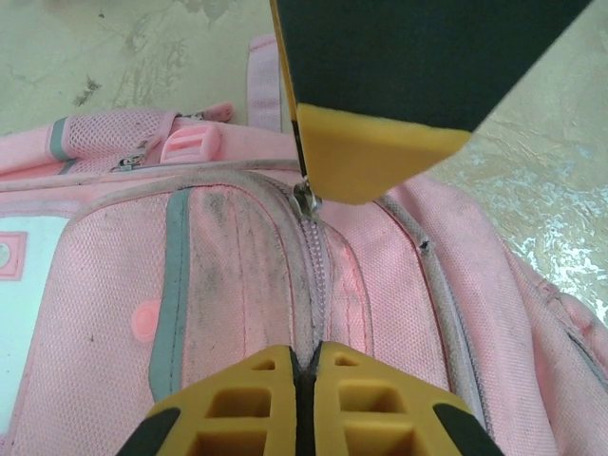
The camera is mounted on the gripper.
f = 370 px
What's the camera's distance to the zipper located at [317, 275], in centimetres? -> 9.9 cm
